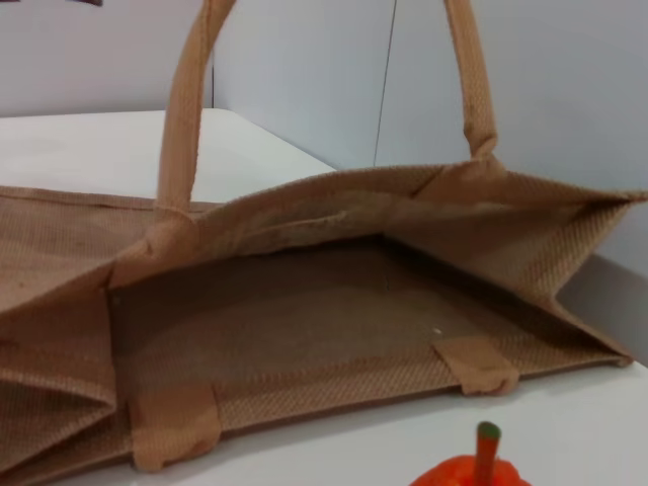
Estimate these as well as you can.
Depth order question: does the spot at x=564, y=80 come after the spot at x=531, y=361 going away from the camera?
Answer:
Yes
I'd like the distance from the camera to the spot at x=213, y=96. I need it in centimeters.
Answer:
93.7
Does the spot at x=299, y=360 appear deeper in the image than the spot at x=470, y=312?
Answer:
No
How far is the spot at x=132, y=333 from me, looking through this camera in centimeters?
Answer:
35.3
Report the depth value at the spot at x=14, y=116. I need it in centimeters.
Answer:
78.6
